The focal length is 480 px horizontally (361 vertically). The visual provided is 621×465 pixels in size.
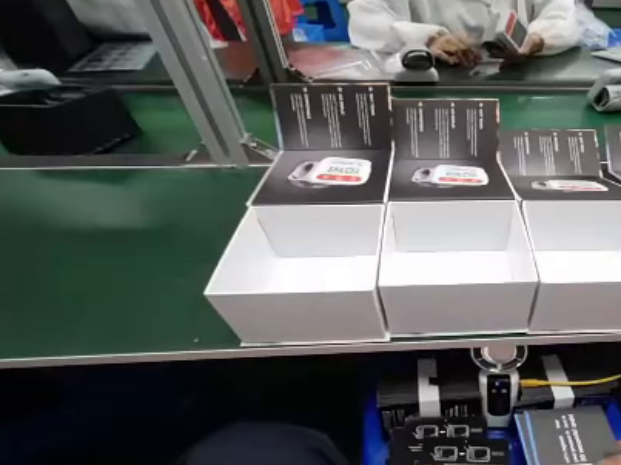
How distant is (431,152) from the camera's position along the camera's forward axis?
20.70 inches

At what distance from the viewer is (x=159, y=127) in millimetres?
1175

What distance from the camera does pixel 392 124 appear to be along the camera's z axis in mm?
536

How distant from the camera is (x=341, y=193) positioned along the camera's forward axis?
45.7 centimetres

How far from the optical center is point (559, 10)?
1068 millimetres

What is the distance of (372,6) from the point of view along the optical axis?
1.197 m

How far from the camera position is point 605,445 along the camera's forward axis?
1.190 ft

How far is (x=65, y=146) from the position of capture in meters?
0.803
